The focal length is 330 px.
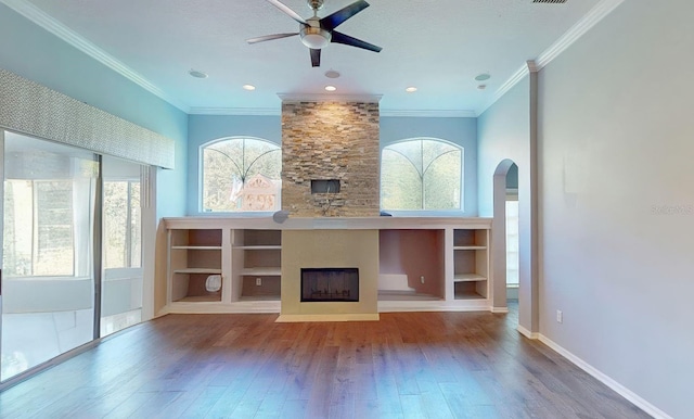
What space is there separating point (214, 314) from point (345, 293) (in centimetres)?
197

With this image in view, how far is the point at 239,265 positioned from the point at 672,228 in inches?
195

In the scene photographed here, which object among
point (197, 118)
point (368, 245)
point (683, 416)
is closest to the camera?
point (683, 416)

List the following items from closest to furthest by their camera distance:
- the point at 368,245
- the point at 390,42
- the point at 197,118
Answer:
the point at 390,42, the point at 368,245, the point at 197,118

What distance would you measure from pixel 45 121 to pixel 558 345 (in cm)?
536

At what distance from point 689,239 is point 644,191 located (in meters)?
0.45

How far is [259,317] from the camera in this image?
4.77 m

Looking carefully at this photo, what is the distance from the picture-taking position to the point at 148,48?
11.9 feet

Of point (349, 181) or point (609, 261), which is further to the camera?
point (349, 181)

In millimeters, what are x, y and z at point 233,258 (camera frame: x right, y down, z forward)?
(-1712, 746, 5027)

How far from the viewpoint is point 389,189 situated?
19.5ft

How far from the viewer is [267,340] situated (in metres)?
3.85

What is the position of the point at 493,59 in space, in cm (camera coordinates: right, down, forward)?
(171, -174, 386)

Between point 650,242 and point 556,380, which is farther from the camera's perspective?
point 556,380

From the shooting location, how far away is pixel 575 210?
10.6ft

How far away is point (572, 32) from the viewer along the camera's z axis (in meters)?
3.20

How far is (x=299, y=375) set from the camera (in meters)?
2.95

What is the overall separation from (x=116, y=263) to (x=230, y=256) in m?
1.40

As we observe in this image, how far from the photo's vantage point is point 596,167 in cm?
293

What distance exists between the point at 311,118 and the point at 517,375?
13.9ft

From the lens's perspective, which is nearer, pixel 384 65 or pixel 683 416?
pixel 683 416

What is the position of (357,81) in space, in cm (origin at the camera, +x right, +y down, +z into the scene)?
(14, -177, 462)

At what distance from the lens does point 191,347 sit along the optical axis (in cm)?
361
